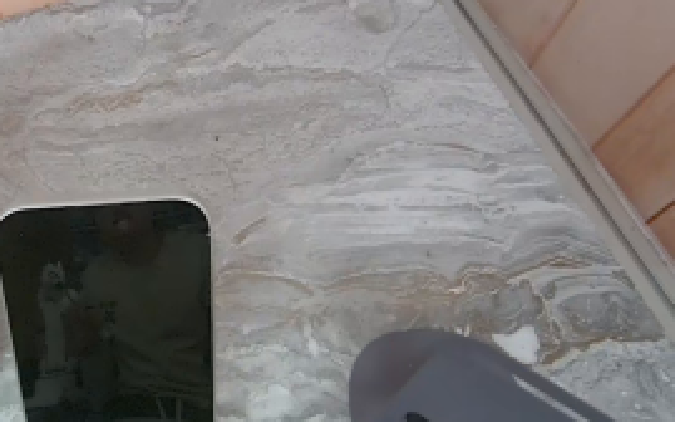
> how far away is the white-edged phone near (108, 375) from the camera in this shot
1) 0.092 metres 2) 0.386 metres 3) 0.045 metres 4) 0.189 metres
4) 0.189 metres
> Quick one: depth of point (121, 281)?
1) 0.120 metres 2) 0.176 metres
2) 0.176 metres
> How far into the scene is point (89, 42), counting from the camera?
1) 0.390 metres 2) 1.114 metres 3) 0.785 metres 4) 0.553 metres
1) 0.390 metres
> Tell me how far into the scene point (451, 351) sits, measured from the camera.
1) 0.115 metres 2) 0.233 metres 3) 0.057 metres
2) 0.233 metres
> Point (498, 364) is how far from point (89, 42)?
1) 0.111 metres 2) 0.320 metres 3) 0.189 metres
2) 0.320 metres
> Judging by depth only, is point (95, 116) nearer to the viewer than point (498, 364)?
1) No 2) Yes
1) No
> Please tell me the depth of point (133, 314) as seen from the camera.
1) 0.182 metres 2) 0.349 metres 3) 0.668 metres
1) 0.182 metres
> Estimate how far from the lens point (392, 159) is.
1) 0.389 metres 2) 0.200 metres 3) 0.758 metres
1) 0.389 metres
